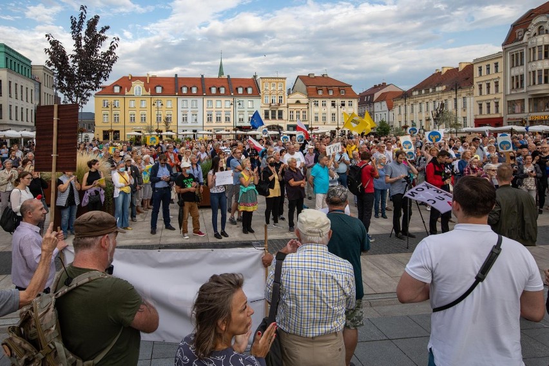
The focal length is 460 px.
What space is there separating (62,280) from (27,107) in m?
80.8

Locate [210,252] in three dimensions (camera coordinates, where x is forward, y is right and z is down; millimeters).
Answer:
(4719, -660, 720)

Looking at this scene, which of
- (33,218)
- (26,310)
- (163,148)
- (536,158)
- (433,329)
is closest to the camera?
(26,310)

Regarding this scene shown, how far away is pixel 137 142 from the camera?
48.5 metres

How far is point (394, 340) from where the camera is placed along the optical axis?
5117 mm

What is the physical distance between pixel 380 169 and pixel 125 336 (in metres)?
10.7

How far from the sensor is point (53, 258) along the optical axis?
3.55 m

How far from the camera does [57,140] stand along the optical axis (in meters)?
4.66

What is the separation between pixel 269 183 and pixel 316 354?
808cm

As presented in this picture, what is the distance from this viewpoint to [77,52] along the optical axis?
1939cm

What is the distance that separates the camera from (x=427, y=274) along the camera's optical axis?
2762 millimetres

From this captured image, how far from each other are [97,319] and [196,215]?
7952mm

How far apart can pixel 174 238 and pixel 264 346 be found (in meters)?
8.03

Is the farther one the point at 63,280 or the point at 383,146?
the point at 383,146

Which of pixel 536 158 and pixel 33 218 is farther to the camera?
pixel 536 158

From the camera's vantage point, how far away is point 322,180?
10.6 metres

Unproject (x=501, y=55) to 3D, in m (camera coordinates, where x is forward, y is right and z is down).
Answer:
(60.44, 29.95, -16.78)

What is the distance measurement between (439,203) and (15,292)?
20.1 feet

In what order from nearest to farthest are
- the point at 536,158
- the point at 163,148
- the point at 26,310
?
the point at 26,310 < the point at 536,158 < the point at 163,148

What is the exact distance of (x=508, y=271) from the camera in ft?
8.76

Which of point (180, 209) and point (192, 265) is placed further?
point (180, 209)

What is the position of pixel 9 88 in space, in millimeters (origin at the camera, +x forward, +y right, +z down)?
(64812, -37500, -13350)

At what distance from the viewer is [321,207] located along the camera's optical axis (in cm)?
1074
